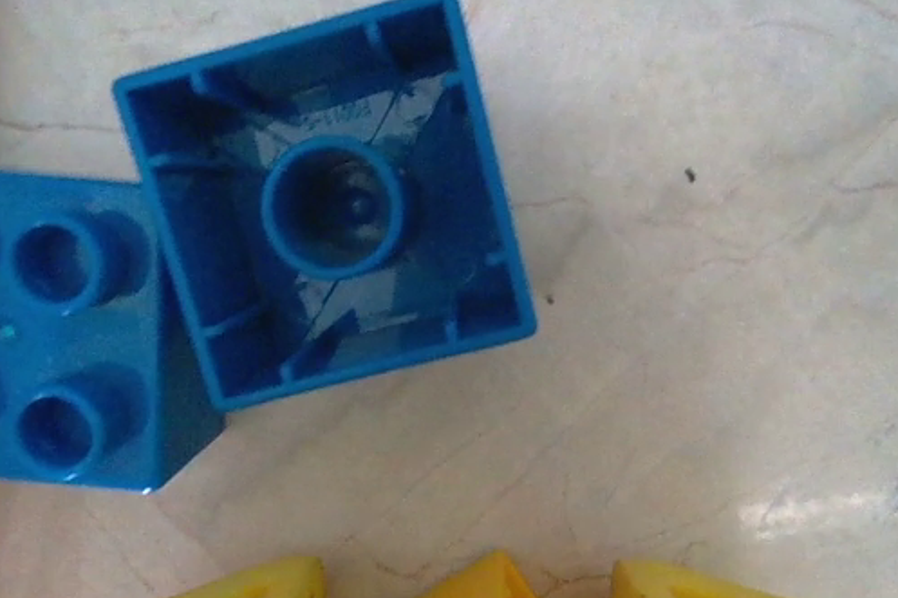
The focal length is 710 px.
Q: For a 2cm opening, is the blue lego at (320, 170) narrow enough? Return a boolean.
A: False
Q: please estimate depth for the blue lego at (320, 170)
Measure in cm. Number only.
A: 7.2
